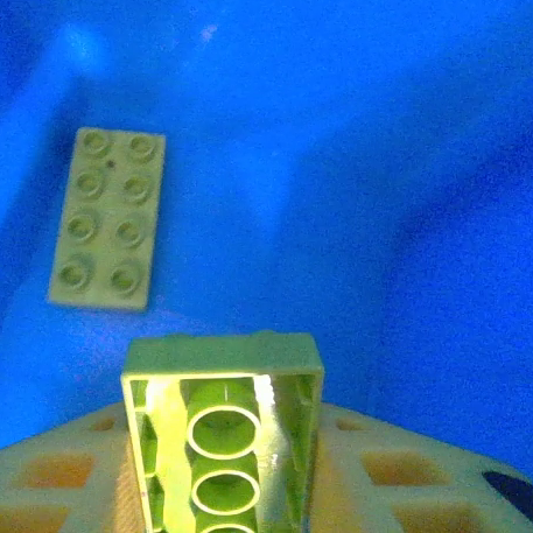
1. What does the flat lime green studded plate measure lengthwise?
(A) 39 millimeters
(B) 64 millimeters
B
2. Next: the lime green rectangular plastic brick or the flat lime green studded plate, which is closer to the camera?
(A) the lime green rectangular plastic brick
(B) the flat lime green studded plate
A
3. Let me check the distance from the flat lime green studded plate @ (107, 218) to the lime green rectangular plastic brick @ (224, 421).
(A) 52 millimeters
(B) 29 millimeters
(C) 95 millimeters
C
